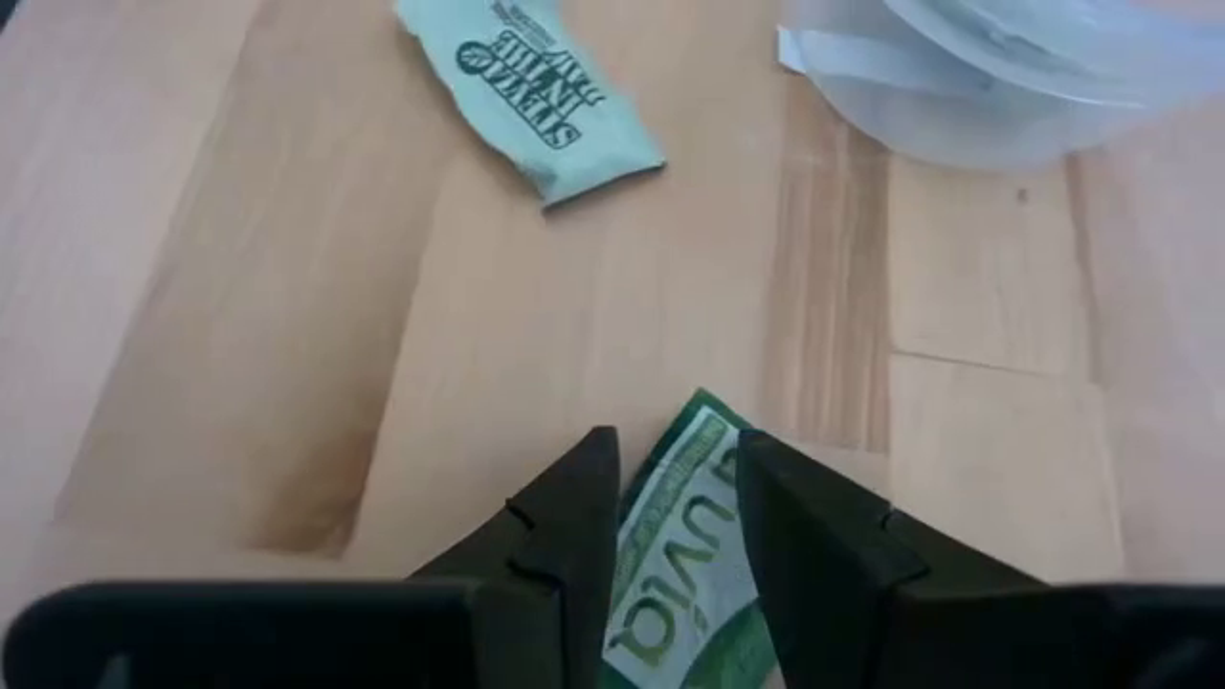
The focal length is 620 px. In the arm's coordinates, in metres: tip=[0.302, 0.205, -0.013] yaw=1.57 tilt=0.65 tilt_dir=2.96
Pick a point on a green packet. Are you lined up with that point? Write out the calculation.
Green packet: pixel (674, 567)
Going straight down, the gripper lands at: (674, 455)
Offset right in the picture ≈ 0.000 m
Offset up in the picture ≈ -0.019 m
Picture right, in the arm's axes = (cos(yaw), sin(yaw)) = (cos(1.57), sin(1.57)) = (0.001, 1.000)
Picture up, in the arm's axes = (-sin(yaw), cos(yaw)) = (-1.000, 0.001)
Move = offset right × picture right + offset up × picture up = 0.000 × (0.001, 1.000) + (-0.019) × (-1.000, 0.001) = (0.019, 0.000) m
Target = tip + move = (0.302, 0.205) + (0.019, 0.000) = (0.321, 0.205) m
Distance to move = √(0.019² + 0.000²) = 0.019 m
Lined up (within 0.02 m)? 0.019 < 0.02, so yes
